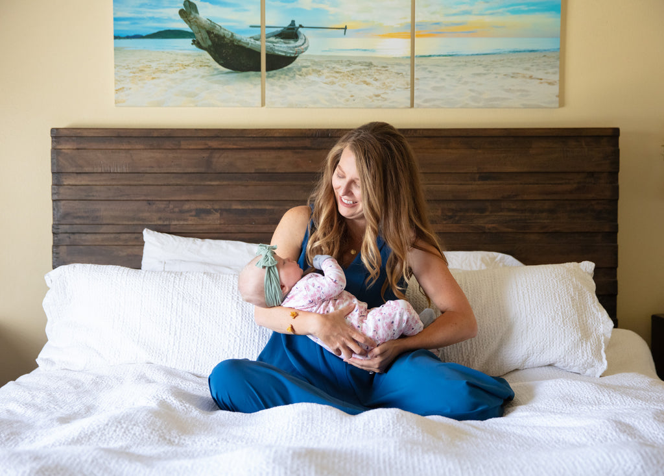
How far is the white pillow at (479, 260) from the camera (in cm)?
218.6
